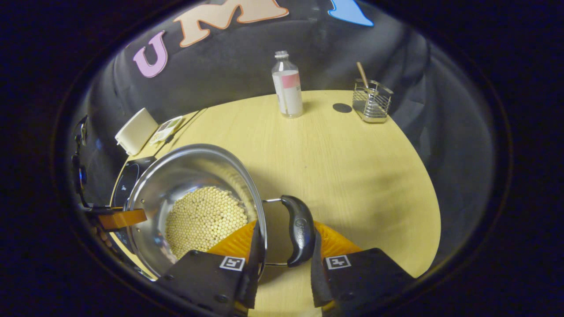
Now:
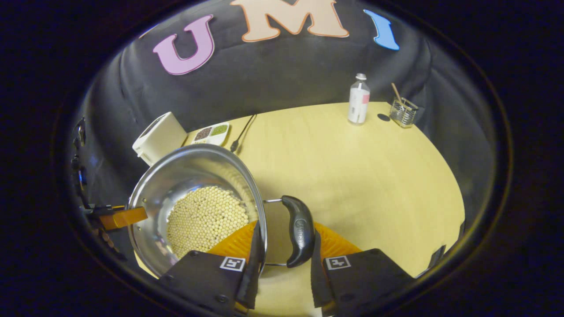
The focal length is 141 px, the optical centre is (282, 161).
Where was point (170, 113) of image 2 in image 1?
[144, 109]
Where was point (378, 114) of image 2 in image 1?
[334, 104]
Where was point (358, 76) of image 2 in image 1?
[276, 54]
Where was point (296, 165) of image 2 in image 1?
hidden
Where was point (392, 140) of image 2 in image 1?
[332, 138]
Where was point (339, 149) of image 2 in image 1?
[242, 147]
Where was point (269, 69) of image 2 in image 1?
[209, 65]
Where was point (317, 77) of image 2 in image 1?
[258, 66]
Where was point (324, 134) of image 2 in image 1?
[241, 128]
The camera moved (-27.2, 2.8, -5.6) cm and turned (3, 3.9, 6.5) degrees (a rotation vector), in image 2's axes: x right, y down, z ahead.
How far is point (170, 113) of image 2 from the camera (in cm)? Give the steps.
In image 1: (144, 109)
Lens distortion: too large to triangulate
Estimated depth ≈ 39.5 cm
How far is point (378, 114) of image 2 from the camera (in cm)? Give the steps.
In image 1: (334, 104)
Lens distortion: too large to triangulate
Estimated depth ≈ 44.3 cm
